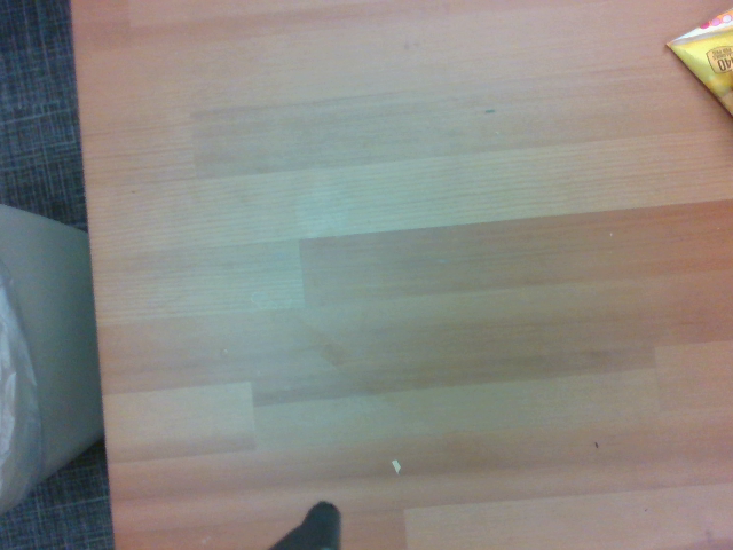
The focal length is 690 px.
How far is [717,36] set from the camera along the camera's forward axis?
1.182 feet

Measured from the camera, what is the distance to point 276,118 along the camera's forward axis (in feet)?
1.200

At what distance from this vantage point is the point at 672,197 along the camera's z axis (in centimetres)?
36.2

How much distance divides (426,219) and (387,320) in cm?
5.7

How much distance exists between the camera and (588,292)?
360 millimetres

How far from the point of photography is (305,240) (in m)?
0.362

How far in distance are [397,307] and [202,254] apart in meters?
0.106

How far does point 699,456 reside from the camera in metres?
0.356

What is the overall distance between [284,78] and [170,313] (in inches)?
5.38

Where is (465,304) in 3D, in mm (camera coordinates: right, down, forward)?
(51, 19, 360)

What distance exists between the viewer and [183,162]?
1.198 ft

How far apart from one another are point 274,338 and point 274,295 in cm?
2.3

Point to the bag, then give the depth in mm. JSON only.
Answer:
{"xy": [706, 63], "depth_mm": 360}

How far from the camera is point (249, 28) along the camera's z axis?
0.368 m

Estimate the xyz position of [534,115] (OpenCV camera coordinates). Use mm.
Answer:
(87, -80, 365)
